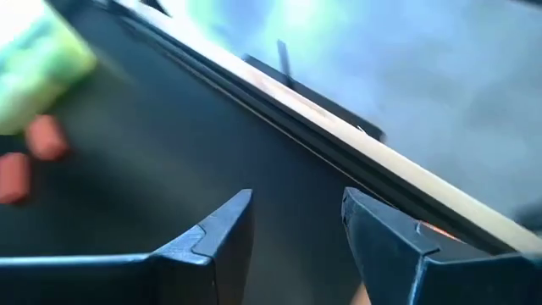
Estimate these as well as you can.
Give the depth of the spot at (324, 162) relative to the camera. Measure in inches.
about 10.9 inches

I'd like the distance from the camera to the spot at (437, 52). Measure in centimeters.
about 120.5 centimeters

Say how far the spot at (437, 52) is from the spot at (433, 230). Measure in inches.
about 55.1 inches

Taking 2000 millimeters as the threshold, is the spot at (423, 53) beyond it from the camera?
no

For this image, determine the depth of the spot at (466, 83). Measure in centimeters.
about 112.2 centimeters

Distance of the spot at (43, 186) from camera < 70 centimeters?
yes

